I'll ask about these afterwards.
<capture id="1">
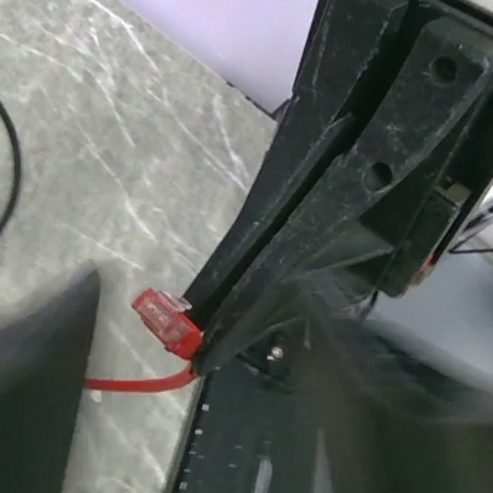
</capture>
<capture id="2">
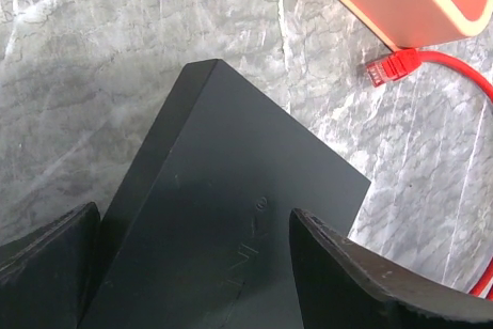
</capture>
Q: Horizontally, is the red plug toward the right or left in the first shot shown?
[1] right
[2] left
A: 2
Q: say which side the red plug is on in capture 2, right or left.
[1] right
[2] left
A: 1
